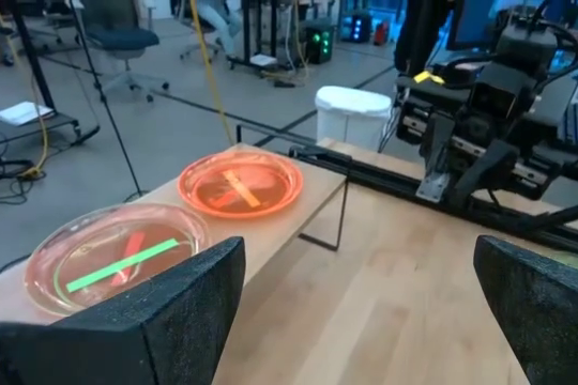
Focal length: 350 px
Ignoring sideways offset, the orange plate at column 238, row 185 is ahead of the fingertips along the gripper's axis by 0.338 meters.
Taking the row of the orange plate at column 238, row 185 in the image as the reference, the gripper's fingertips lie below it.
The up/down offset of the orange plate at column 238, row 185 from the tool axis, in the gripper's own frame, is 0.087 meters down.
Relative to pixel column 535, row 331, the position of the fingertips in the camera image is higher.
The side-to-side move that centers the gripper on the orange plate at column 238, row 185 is 0.133 meters left.
